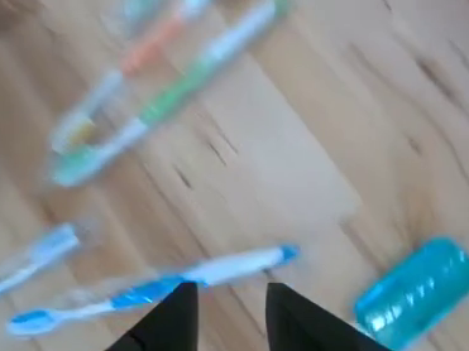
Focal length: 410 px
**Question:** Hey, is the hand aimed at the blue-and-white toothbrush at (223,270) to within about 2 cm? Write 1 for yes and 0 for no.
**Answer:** 0

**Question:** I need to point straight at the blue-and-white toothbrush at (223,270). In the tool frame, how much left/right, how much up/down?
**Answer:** It's 0.3 in right and 2.2 in down in the gripper's frame.

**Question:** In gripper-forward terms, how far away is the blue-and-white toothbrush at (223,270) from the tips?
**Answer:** About 5.0 in along the axis.

